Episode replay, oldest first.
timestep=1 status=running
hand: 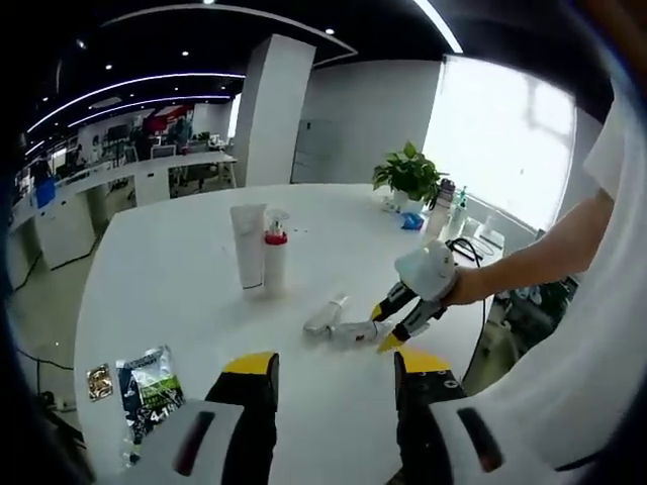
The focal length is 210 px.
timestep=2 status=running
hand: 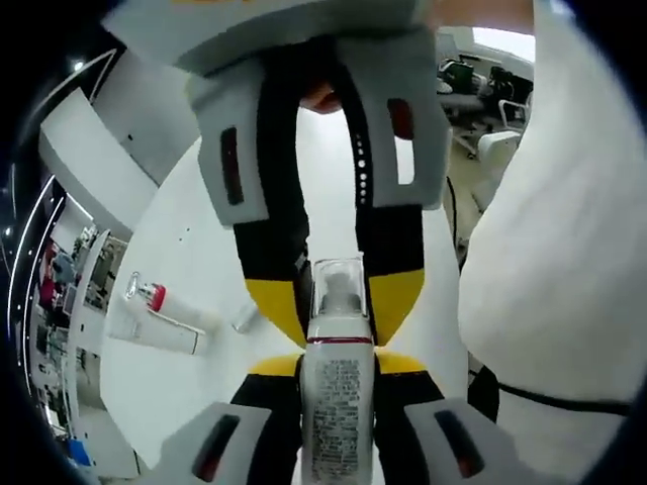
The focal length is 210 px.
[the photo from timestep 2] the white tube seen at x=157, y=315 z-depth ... 218 mm.
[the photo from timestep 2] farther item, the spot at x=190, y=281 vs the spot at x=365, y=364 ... The spot at x=190, y=281.
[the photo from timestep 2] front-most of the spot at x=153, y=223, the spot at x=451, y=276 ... The spot at x=451, y=276.
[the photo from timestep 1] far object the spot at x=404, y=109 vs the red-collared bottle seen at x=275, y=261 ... The spot at x=404, y=109.
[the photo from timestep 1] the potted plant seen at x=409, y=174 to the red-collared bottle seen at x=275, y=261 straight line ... 835 mm.
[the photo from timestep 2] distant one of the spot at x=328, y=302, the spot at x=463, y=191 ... The spot at x=463, y=191.
